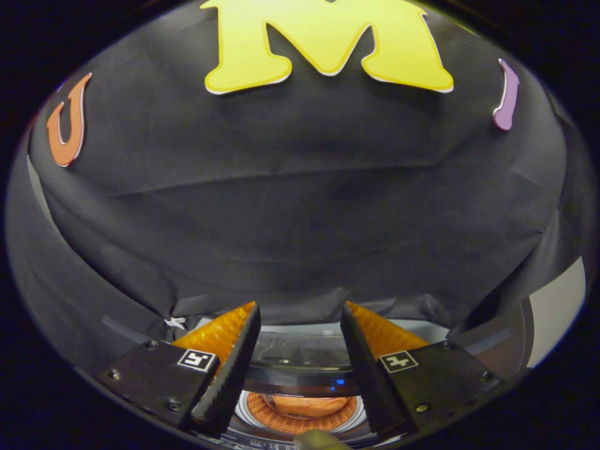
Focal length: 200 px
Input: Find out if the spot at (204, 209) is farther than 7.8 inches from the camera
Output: Yes.
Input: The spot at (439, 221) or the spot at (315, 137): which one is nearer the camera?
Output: The spot at (315, 137).
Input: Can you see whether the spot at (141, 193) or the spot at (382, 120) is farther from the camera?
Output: The spot at (141, 193).
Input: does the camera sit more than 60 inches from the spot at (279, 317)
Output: No.
